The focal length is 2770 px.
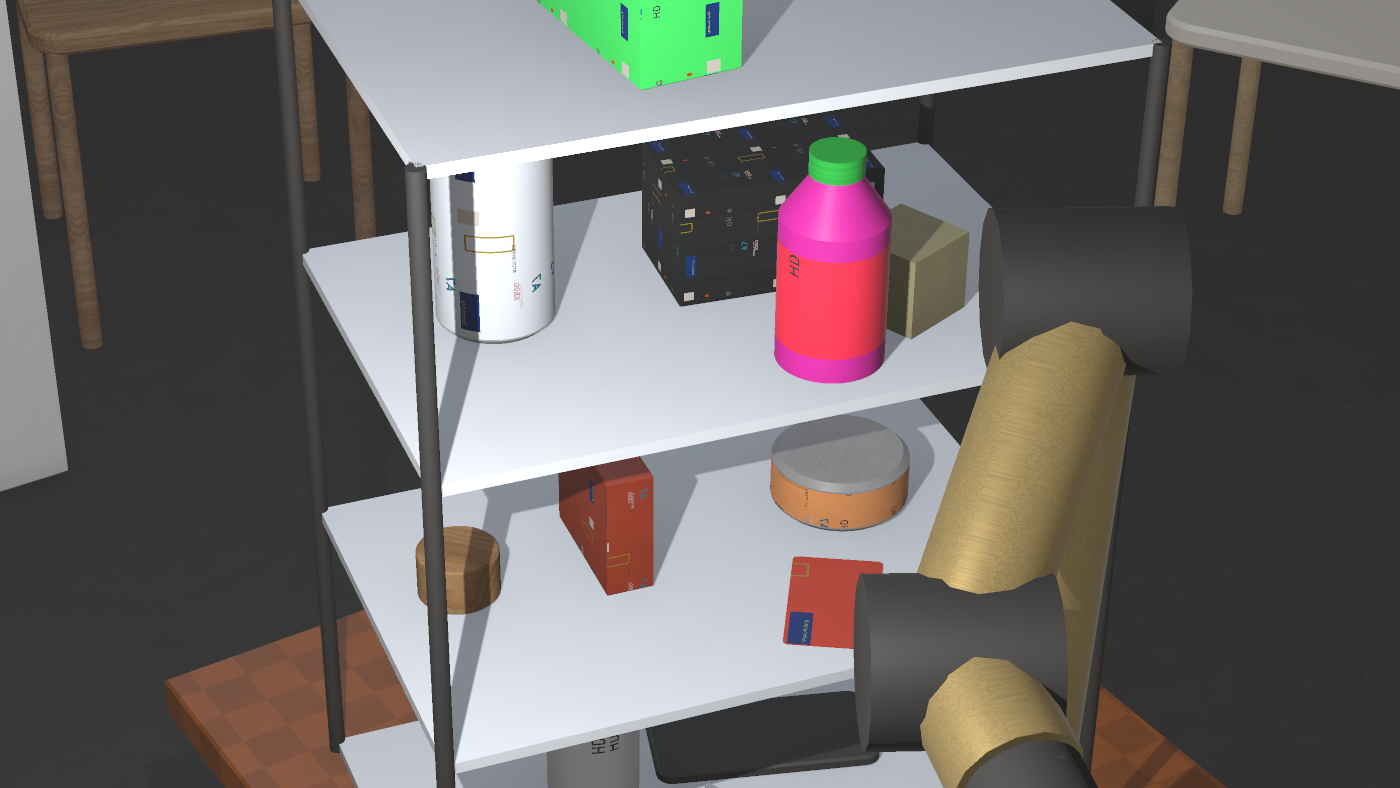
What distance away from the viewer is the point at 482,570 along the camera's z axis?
5.231 ft

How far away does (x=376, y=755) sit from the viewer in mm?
1779

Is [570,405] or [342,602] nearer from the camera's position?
[570,405]

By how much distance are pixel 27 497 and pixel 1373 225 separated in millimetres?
1950

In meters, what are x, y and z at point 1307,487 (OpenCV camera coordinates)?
(0.758, 0.117, 3.453)

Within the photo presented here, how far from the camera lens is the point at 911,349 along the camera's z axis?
4.963 ft

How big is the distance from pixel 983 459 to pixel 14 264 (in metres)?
2.261

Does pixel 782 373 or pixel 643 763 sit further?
pixel 643 763

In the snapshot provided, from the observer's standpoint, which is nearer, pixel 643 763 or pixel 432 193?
pixel 432 193

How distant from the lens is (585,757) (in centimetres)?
168.7

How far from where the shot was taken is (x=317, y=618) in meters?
3.202

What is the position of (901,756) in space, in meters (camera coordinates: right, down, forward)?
(0.130, 0.234, 1.784)

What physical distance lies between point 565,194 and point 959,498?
9.521 ft

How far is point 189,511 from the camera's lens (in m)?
3.382

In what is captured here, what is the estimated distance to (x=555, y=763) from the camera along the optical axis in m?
1.703

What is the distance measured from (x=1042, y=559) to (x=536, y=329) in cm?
40.2

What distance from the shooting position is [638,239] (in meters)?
1.614
